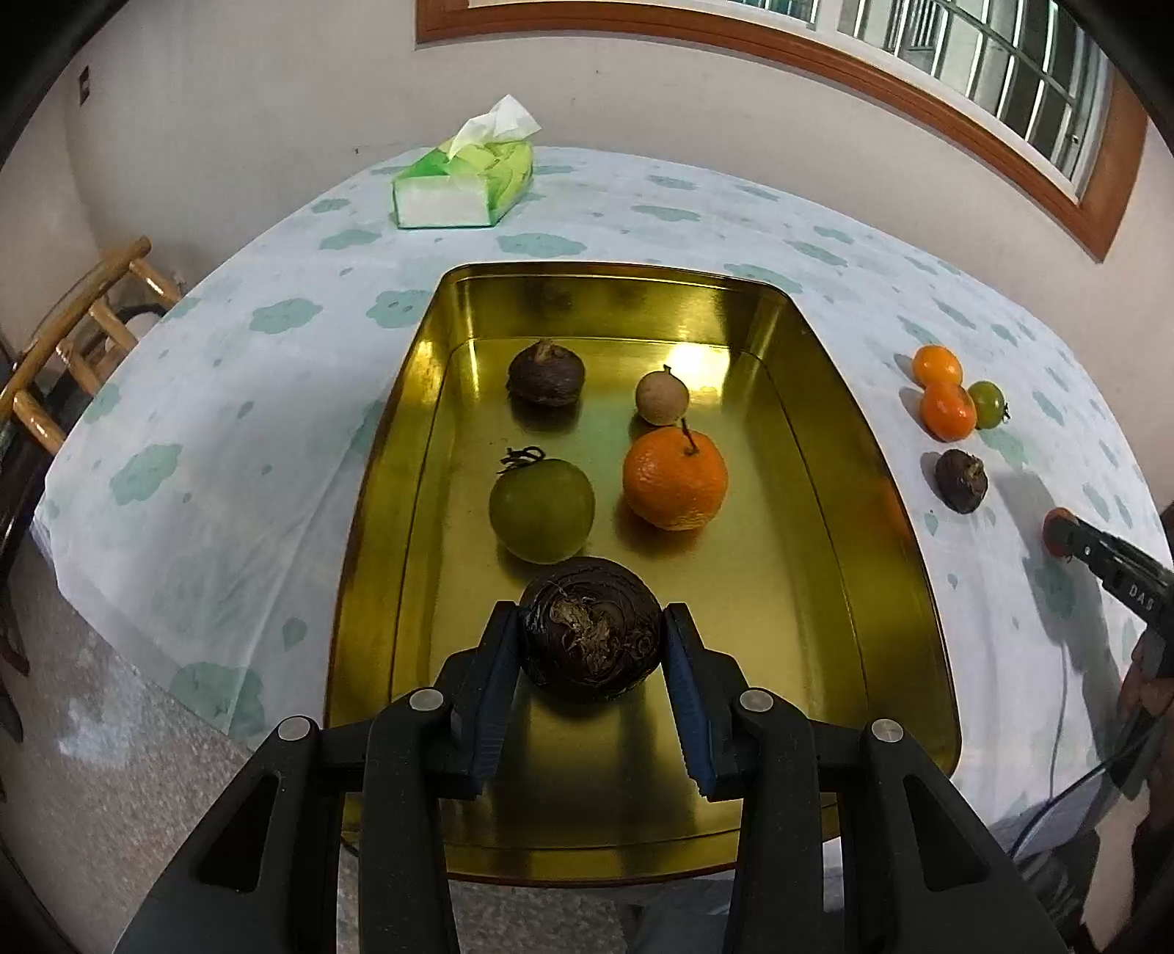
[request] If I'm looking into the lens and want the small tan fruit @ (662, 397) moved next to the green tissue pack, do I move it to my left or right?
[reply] right
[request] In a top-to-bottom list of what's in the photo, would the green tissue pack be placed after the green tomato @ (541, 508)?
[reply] no
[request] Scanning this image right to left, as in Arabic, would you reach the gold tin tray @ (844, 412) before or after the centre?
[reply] before
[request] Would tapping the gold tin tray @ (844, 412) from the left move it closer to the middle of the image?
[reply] no
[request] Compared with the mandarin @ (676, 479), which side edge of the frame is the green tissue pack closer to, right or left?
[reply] left
